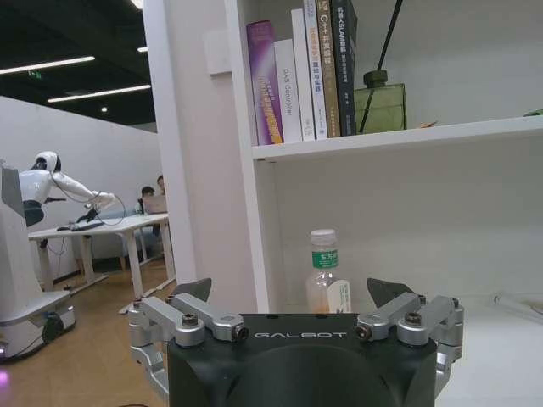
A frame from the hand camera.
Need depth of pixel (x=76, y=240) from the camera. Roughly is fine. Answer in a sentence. Pixel (x=76, y=240) is at a depth of 417 centimeters.
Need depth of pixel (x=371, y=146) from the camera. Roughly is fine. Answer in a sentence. Pixel (x=371, y=146) is at a depth of 49 centimeters.
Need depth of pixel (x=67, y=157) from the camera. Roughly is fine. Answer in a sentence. Pixel (x=67, y=157) is at a depth of 430 centimeters.
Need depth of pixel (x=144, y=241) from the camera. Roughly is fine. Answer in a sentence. Pixel (x=144, y=241) is at a depth of 479 centimeters.
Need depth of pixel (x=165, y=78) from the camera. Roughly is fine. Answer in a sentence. Pixel (x=165, y=78) is at a depth of 75 centimeters.
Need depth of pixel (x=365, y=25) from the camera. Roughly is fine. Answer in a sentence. Pixel (x=365, y=25) is at a depth of 68 centimeters.
